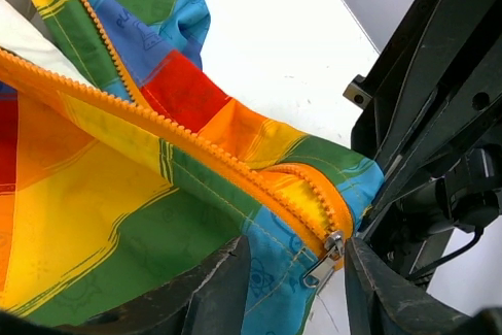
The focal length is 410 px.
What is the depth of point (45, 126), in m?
0.223
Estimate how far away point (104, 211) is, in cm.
21.8
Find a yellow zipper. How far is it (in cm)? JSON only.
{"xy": [138, 112], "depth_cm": 16.5}
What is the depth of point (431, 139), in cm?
18.3
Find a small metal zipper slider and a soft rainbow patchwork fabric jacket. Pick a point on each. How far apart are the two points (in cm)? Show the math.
Small metal zipper slider: at (321, 272), depth ≈ 16.7 cm
Soft rainbow patchwork fabric jacket: at (186, 179), depth ≈ 17.7 cm
Difference in the image plane ≈ 7.0 cm
Depth difference = 17.7 − 16.7 = 1.0 cm
Distance = √(difference in the image plane² + depth difference²) = √(7.0² + 1.0²) = 7.1 cm
